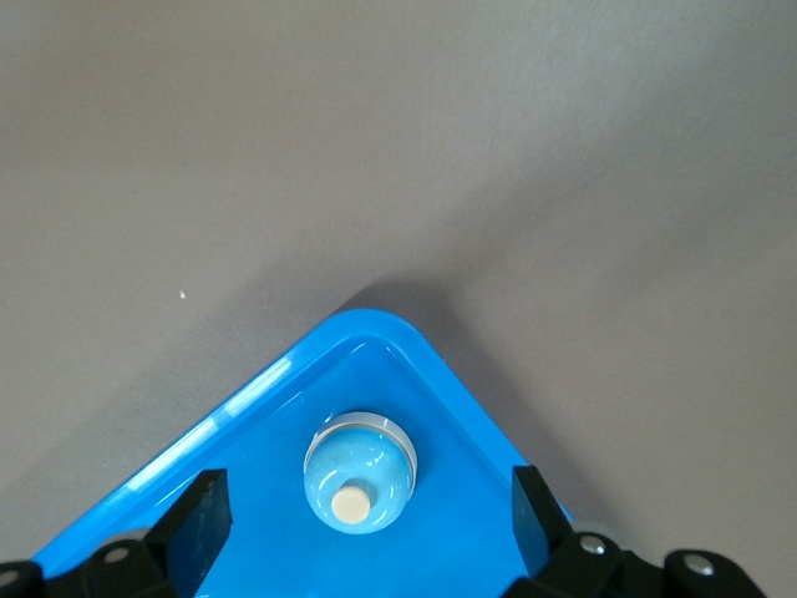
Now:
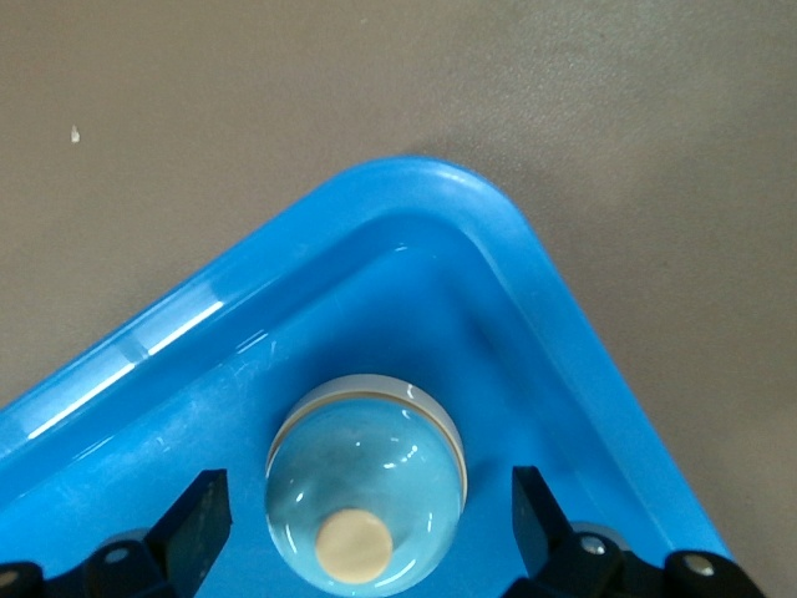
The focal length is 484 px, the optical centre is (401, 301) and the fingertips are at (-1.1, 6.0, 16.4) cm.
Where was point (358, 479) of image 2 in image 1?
[351, 471]
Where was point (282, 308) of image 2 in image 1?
[304, 381]
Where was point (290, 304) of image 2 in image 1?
[309, 379]
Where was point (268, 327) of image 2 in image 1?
[297, 391]
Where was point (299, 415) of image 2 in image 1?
[320, 438]
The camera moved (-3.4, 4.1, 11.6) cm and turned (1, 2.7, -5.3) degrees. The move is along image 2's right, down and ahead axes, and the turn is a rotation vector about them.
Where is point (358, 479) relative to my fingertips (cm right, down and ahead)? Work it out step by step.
Match in image 1: (351, 471)
Lens distortion: small
Corrected for the turn = (351, 471) rotated by (-1, -2.7, 5.3) degrees = (311, 475)
Shift in x = 311 − 358 = -47 px
Pixels from centre = 311 − 401 = -90 px
Depth = (focal length × move right − pixels from centre × move ahead) ÷ shift = (484 × (-3.4) − (-90) × 11.6) ÷ (-47) = (-1645.6 − (-1044)) ÷ (-47) = -601.6 ÷ (-47) = 12.8 cm
Right of the camera = (x − centre x) × depth ÷ focal length = (358 − 401) × 12.8 ÷ 484 = -1.1 cm
Down from the camera = (y − centre y) × depth ÷ focal length = (479 − 301) × 12.8 ÷ 484 = 4.7 cm
Offset = (right, down, depth) − fingertips = (-1.1, 4.7, 12.8) − (-1.1, 6.0, 16.4) = (0.0, -1.3, -3.6) cm
Is that point where the fingertips would close? maybe
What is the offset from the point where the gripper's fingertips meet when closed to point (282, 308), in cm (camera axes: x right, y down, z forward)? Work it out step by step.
Match in image 1: (304, 381)
Lens distortion: small
Corrected for the turn = (304, 381) rotated by (-1, -2.7, 5.3) degrees = (272, 380)
Shift in y = 380 − 308 = 72 px
Pixels from centre = 380 − 301 = 79 px
Depth = (focal length × move down − pixels from centre × move ahead) ÷ shift = (484 × 4.1 − 79 × 11.6) ÷ 72 = (1984.4 − 916.4) ÷ 72 = 1068 ÷ 72 = 14.8 cm
Right of the camera = (x − centre x) × depth ÷ focal length = (282 − 401) × 14.8 ÷ 484 = -3.6 cm
Down from the camera = (y − centre y) × depth ÷ focal length = (308 − 301) × 14.8 ÷ 484 = 0.2 cm
Offset = (right, down, depth) − fingertips = (-3.6, 0.2, 14.8) − (-1.1, 6.0, 16.4) = (-2.5, -5.8, -1.6) cm
Is that point where the fingertips would close? no
